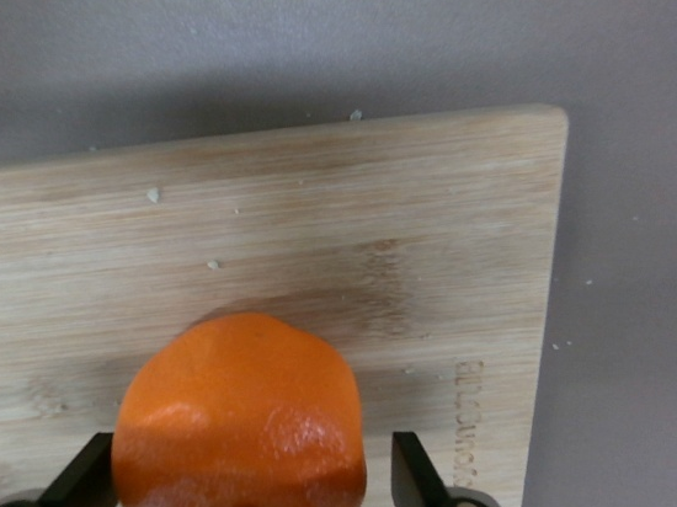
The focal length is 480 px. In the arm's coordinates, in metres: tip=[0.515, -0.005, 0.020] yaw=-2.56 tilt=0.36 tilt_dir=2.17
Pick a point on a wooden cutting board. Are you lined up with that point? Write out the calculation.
Wooden cutting board: at (396, 236)
Spot straight below the gripper: (258, 418)
Gap right in the picture ≈ 0.046 m
Gap up in the picture ≈ 0.070 m
Picture right, in the arm's axes = (cos(yaw), sin(yaw)) = (cos(-2.56), sin(-2.56)) = (-0.836, -0.549)
Picture up, in the arm's axes = (-sin(yaw), cos(yaw)) = (0.549, -0.836)
Move = gap right * picture right + gap up * picture up = 0.046 * (-0.836, -0.549) + 0.070 * (0.549, -0.836) = (0.000, -0.084) m
Target = tip + move = (0.515, -0.005) + (0.000, -0.084) = (0.515, -0.089) m
Distance to move = sqrt(0.000^2 + (-0.084)^2) = 0.084 m
Lined up (within 0.02 m)? 0.084 >= 0.02, so no
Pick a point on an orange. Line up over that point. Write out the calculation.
Orange: at (238, 458)
Spot straight below the gripper: (258, 418)
Gap right in the picture ≈ -0.001 m
Gap up in the picture ≈ 0.034 m (measured parallel to the ground, though from here the point appears below the landing spot)
Picture right, in the arm's axes = (cos(yaw), sin(yaw)) = (cos(-2.56), sin(-2.56)) = (-0.836, -0.549)
Picture up, in the arm's axes = (-sin(yaw), cos(yaw)) = (0.549, -0.836)
Move = gap right * picture right + gap up * picture up = -0.001 * (-0.836, -0.549) + 0.034 * (0.549, -0.836) = (0.020, -0.028) m
Target = tip + move = (0.515, -0.005) + (0.020, -0.028) = (0.535, -0.033) m
Distance to move = sqrt(0.020^2 + (-0.028)^2) = 0.034 m
Lined up before the move (within 0.02 m)? 0.034 >= 0.02, so no
